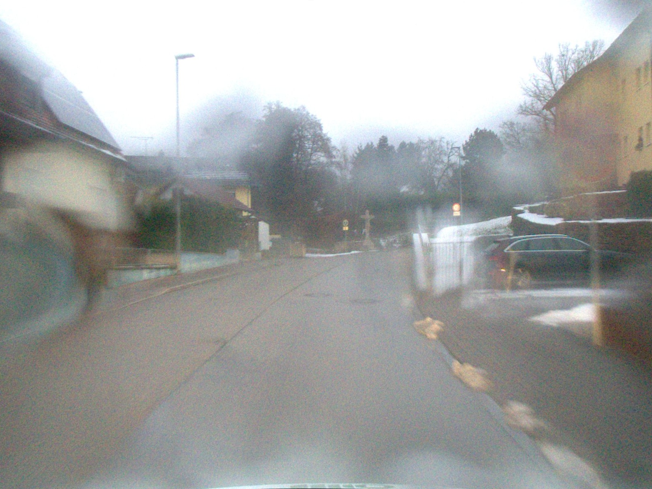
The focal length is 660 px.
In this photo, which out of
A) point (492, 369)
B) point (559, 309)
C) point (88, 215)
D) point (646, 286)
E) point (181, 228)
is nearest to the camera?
point (492, 369)

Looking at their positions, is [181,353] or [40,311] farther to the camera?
[40,311]

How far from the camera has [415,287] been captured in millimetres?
19178

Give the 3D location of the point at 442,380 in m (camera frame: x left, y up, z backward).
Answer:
(-1.26, -1.40, -7.15)

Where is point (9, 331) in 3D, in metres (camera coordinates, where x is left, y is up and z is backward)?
(5.13, -1.35, -10.54)

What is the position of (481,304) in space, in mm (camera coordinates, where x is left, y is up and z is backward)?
(-3365, -1231, -14367)

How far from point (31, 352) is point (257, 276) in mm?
16029

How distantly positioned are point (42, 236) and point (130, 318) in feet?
28.9

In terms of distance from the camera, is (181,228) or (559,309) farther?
(181,228)

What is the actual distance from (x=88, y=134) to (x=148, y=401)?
717 inches

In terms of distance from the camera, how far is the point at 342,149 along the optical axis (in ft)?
261

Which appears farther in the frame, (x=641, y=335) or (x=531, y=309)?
(x=531, y=309)

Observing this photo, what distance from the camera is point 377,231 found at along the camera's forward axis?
67215mm

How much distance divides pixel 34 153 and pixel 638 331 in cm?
1702

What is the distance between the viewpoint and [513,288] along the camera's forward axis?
1773cm

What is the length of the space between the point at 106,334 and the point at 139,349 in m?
1.61

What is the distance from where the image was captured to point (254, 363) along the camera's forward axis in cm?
799

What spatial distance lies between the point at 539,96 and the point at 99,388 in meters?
6.84

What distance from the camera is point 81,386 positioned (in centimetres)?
679

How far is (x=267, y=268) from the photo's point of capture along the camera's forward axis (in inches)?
1208

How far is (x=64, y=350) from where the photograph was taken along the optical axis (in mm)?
9002

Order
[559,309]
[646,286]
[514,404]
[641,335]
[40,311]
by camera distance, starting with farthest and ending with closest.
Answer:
[646,286] > [40,311] > [559,309] > [641,335] > [514,404]

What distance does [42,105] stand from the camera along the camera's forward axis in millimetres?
19780
